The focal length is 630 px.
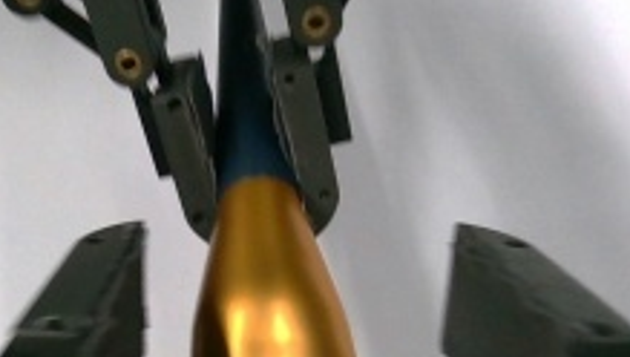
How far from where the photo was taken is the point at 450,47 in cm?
22.9

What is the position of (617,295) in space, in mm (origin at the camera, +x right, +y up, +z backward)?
(85, -34, -187)

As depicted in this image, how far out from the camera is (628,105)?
0.214 m

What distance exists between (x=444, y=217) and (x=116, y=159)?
11.4cm

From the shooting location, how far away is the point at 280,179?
0.116 meters

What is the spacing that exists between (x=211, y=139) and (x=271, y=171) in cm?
1.5

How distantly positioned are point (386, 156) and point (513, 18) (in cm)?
6.9

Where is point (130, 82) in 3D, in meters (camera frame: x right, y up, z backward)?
(-0.036, 0.019, -0.119)

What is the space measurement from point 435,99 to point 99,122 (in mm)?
121

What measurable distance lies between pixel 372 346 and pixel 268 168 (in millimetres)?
85

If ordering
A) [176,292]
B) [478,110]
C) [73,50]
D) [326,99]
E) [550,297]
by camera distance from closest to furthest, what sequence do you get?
[550,297] < [326,99] < [176,292] < [478,110] < [73,50]

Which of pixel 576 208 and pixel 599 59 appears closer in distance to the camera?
pixel 576 208

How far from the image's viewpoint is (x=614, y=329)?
71 millimetres

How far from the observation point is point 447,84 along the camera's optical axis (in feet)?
0.729

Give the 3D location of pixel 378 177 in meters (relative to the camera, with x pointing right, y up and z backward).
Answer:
(0.020, 0.000, -0.209)

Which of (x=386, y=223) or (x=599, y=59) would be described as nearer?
(x=386, y=223)

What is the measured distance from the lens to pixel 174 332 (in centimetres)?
19.0

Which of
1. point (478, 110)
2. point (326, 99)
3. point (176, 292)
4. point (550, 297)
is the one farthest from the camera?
point (478, 110)

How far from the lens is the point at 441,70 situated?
225mm

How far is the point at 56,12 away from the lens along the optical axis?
4.46 inches

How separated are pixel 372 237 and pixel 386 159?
0.091 feet

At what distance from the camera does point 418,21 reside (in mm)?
235

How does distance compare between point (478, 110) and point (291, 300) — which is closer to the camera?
point (291, 300)
